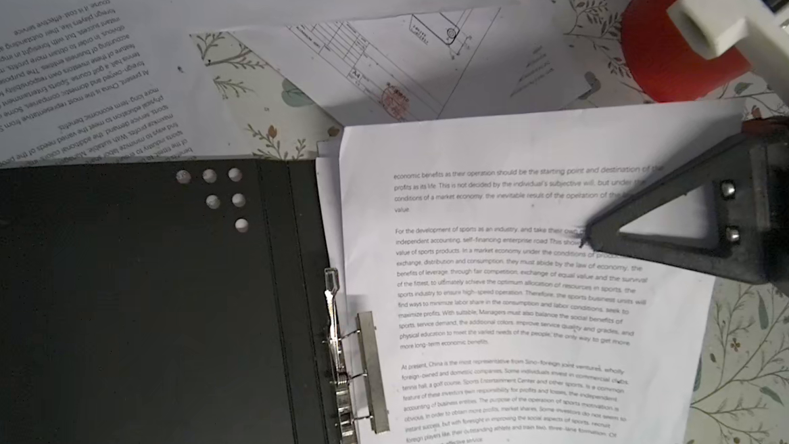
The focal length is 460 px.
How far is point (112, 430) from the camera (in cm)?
24.4
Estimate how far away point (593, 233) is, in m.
0.257
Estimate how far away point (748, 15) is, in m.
0.195
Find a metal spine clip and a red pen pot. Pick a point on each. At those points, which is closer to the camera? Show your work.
Metal spine clip: pixel (341, 379), depth ≈ 28.7 cm
Red pen pot: pixel (670, 72), depth ≈ 39.1 cm
Comparison: 28.7 < 39.1
Answer: metal spine clip
